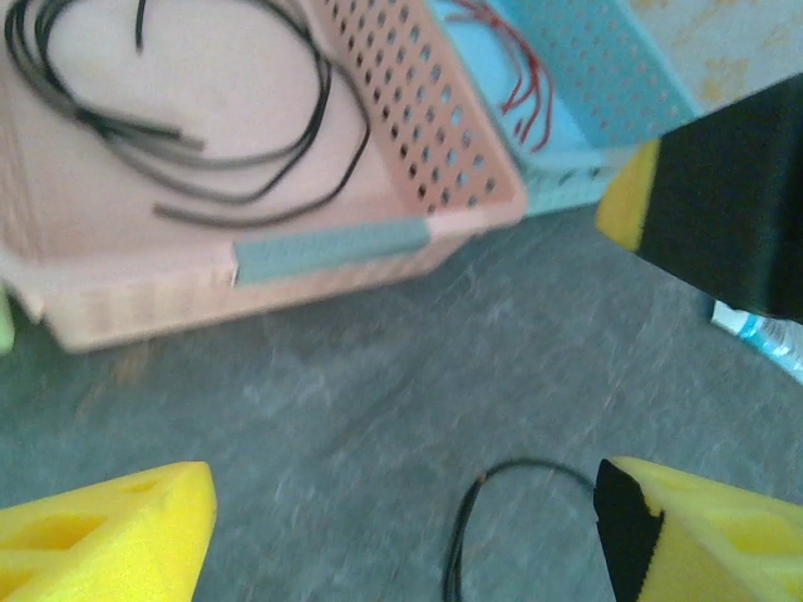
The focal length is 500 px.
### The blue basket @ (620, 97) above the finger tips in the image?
Yes.

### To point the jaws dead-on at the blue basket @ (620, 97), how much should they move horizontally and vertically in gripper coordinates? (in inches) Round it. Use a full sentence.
The sideways and vertical offset from the gripper's axis to the blue basket @ (620, 97) is 7 inches to the right and 2 inches up.

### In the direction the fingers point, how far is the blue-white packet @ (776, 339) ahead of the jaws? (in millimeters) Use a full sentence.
The remaining forward travel before the fingers are even with the blue-white packet @ (776, 339) is 282 millimeters.

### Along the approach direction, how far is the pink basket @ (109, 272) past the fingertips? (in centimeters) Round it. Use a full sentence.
Ignoring sideways offset, the pink basket @ (109, 272) is ahead of the fingertips along the approach axis by 6 centimeters.

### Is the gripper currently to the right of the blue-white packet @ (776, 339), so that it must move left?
no

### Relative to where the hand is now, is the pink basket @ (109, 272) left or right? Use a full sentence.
With the gripper as reference, the pink basket @ (109, 272) sits to the left.

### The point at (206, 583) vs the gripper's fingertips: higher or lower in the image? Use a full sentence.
The point at (206, 583) is lower in the image.

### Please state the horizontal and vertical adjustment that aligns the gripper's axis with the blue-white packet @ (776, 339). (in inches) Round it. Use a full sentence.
Aligning the claw with the blue-white packet @ (776, 339) in the gripper frame takes 12 inches to the right and 5 inches down.

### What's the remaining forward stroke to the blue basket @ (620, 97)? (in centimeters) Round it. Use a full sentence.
The along-axis distance from the fingertips to the blue basket @ (620, 97) works out to 36 centimeters.

